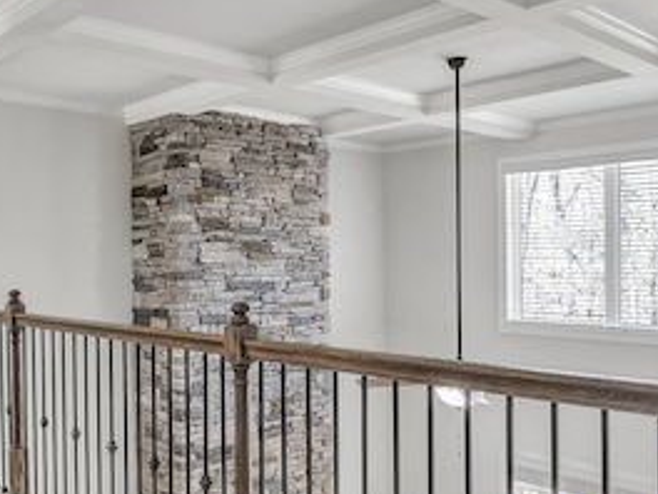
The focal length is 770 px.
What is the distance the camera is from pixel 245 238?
6334mm

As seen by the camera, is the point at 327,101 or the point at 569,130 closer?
the point at 327,101

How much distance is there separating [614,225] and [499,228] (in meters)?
1.00

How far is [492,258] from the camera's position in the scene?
7296 mm

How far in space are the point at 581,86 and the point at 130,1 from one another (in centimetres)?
306

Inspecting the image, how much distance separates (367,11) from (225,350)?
7.26ft

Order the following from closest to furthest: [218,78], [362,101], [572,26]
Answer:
[572,26] → [218,78] → [362,101]

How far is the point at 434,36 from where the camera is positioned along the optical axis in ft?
13.0

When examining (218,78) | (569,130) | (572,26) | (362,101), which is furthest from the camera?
(569,130)

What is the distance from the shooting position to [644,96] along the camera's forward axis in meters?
6.04

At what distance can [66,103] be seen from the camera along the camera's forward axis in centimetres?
565

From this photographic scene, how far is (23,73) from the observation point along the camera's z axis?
492 cm

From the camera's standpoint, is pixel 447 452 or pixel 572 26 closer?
pixel 572 26

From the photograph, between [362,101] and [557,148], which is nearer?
[362,101]

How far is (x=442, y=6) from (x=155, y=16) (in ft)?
4.69

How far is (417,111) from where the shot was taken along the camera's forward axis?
603 centimetres

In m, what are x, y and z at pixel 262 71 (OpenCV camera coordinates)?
(-0.43, -1.09, 4.76)

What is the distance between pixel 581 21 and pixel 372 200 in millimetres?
4231

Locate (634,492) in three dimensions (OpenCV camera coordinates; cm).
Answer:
(238, 195, 633)

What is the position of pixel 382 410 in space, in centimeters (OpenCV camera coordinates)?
(51, 166, 786)

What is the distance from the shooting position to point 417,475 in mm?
7803

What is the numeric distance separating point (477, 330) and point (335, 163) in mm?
2104

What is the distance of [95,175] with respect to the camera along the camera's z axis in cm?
590
